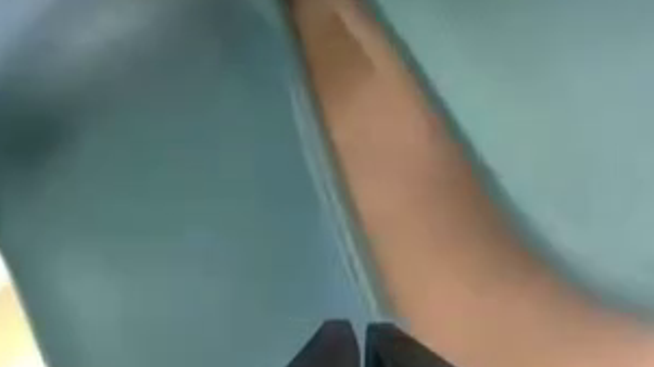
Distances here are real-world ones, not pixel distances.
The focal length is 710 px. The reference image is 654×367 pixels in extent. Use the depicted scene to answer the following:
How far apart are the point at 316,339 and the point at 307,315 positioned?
0.081 m

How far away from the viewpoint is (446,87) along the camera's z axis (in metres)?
0.181

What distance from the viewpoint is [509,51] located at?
0.179 metres

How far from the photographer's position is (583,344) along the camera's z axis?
0.165m

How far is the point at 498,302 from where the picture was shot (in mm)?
173

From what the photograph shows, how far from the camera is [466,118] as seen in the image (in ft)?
0.583

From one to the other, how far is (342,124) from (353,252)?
1.50 inches

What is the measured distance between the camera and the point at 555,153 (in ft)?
0.559

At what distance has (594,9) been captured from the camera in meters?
0.176

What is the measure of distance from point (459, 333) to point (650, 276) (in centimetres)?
4.5

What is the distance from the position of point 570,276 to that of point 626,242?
0.59 inches

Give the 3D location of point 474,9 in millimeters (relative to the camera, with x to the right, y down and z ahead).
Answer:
(37, -44, 183)

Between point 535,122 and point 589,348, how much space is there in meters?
0.055

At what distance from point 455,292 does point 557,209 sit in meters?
0.032

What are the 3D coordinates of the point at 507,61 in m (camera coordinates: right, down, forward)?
(0.044, -0.030, 0.178)

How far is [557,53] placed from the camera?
0.577 ft

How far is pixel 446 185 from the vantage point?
0.184m

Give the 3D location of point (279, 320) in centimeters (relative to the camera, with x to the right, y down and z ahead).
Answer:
(-1.2, 3.5, 17.8)
